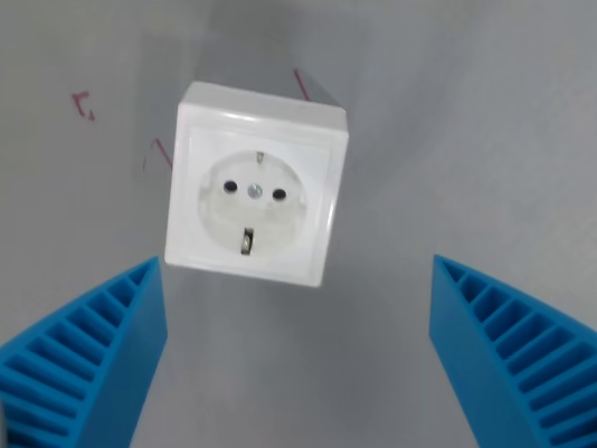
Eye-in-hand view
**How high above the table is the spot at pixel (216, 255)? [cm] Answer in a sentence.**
Relative to the table, the height of the spot at pixel (216, 255) is 4.9 cm.

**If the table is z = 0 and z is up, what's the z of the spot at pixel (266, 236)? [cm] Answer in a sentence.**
Measured up from the table, the spot at pixel (266, 236) is at 4.0 cm.

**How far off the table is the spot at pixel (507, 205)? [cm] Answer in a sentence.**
Relative to the table, the height of the spot at pixel (507, 205) is 0.0 cm.

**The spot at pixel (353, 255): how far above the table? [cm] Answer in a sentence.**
Relative to the table, the height of the spot at pixel (353, 255) is 0.0 cm.

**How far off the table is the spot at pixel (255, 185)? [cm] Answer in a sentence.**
Measured up from the table, the spot at pixel (255, 185) is at 3.3 cm.

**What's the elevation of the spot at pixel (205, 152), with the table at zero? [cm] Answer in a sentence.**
Measured up from the table, the spot at pixel (205, 152) is at 4.9 cm.

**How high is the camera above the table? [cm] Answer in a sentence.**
The camera is 28.2 cm above the table.

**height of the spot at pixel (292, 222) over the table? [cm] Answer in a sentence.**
Relative to the table, the height of the spot at pixel (292, 222) is 4.1 cm.

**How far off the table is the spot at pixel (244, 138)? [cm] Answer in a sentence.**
The spot at pixel (244, 138) is 4.9 cm above the table.

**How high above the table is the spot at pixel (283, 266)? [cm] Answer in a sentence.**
The spot at pixel (283, 266) is 4.9 cm above the table.

